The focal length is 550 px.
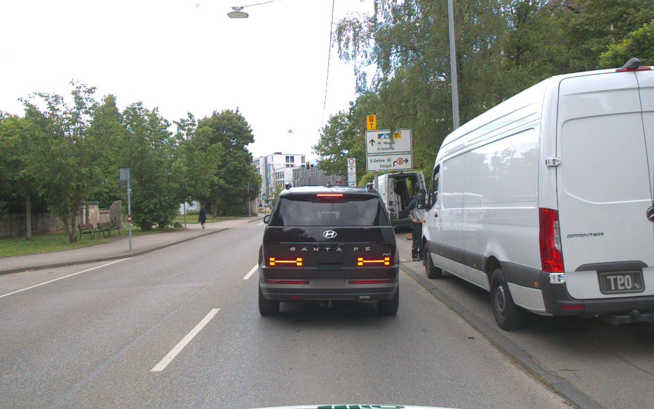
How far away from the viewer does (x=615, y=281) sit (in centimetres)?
499

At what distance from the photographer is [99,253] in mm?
19634

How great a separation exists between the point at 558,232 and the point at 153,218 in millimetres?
31626

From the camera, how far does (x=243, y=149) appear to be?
201ft

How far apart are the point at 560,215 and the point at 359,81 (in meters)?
20.4

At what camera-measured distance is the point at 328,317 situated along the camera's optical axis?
21.9 ft

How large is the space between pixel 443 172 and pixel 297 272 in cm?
391

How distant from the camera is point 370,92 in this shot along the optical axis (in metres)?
24.3

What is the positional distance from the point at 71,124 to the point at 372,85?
13.2 meters

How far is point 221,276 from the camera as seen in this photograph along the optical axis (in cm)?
1153

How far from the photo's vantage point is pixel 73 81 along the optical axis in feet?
73.8

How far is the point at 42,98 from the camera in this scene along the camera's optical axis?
2178 centimetres

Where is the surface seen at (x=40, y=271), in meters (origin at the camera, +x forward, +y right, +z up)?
(15.30, -8.11, -1.87)

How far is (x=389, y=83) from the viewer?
26.3 m

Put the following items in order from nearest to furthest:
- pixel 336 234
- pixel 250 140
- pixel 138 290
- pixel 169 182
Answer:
pixel 336 234
pixel 138 290
pixel 169 182
pixel 250 140

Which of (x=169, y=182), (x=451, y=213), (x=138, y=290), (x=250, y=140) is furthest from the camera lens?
(x=250, y=140)

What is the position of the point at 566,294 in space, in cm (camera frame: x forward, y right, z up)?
(501, 213, -81)

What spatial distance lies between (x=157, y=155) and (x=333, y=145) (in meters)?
33.9

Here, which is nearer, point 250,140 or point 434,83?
point 434,83

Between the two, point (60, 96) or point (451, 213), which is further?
point (60, 96)

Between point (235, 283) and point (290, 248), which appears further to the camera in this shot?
point (235, 283)

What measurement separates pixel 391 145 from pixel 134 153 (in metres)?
16.6

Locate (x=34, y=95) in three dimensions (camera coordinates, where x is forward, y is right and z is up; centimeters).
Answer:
(2186, -1185, 399)
